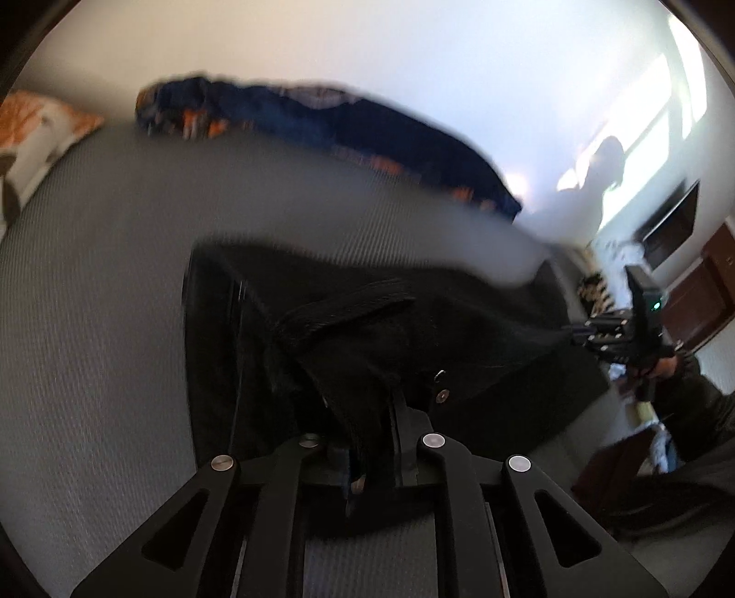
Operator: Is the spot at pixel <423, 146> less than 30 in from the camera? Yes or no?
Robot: yes
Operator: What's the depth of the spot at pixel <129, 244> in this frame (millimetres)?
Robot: 187 mm
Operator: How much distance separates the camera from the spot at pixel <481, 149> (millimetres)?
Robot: 532 mm
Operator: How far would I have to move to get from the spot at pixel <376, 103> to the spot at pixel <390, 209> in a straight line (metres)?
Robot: 0.187 m
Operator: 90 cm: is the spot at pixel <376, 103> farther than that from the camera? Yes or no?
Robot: no
